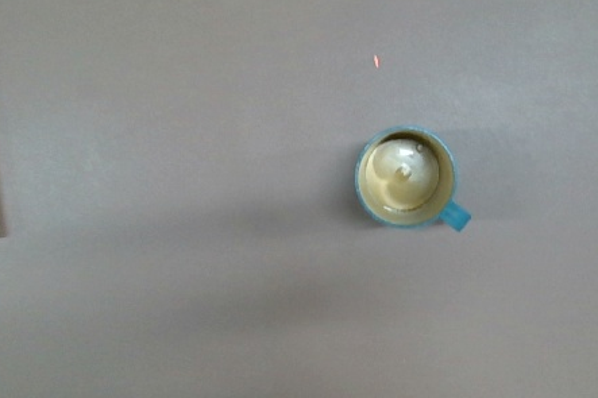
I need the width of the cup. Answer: 9.2cm.
